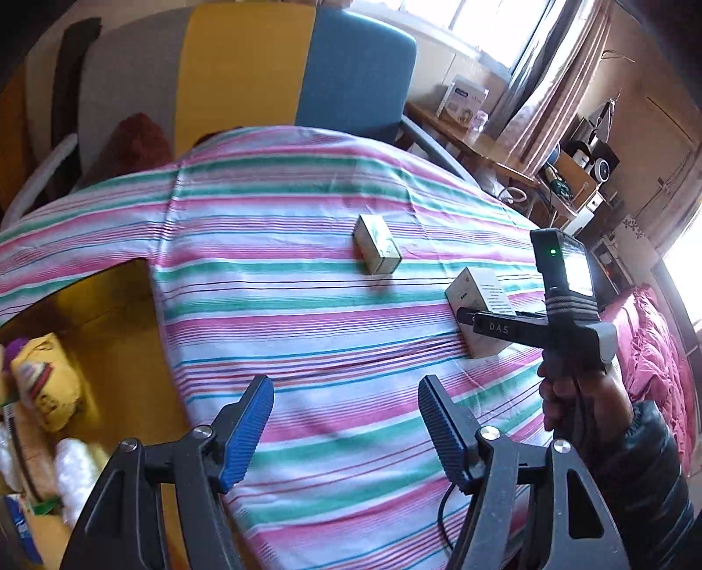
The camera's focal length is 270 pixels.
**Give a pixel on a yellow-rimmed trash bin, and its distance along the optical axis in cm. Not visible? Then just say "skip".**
skip

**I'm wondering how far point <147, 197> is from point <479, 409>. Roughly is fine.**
49cm

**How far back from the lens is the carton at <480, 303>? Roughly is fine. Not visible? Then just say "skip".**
27cm

